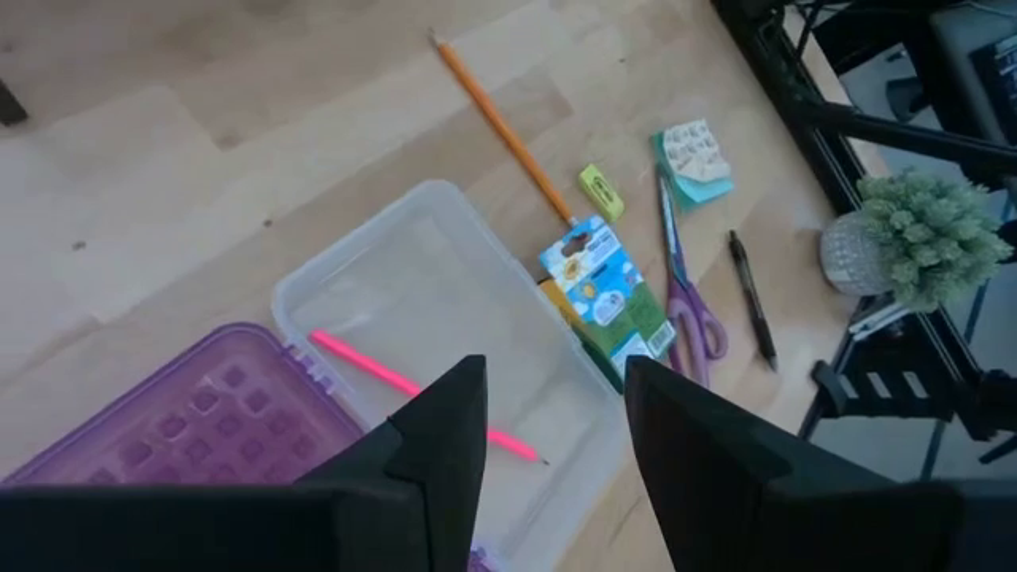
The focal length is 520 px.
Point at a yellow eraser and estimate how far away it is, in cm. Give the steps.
Location: (595, 183)
Endpoints: (583, 169), (619, 216)
Apparent size = sqrt((619 - 583)^2 + (216 - 169)^2) = 59 px
Physical size: about 4.8 cm
Depth = focal length * physical size / apparent size = 520 * 4.8 / 59 = 42.3 cm
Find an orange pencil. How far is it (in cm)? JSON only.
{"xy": [450, 56], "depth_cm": 37.3}
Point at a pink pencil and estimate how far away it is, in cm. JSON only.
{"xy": [378, 374], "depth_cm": 29.7}
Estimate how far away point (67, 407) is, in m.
0.230
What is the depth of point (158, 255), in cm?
25.9
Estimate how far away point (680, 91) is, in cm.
50.9
